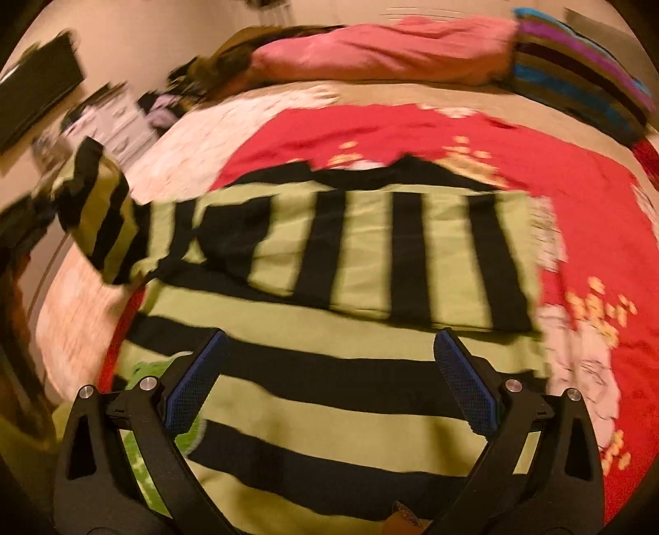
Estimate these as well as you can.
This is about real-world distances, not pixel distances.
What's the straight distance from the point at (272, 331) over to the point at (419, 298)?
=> around 0.126 m
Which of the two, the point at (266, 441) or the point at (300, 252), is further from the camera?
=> the point at (300, 252)
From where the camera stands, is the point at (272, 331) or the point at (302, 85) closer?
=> the point at (272, 331)
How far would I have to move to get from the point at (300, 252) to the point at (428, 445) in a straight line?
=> around 0.198 m
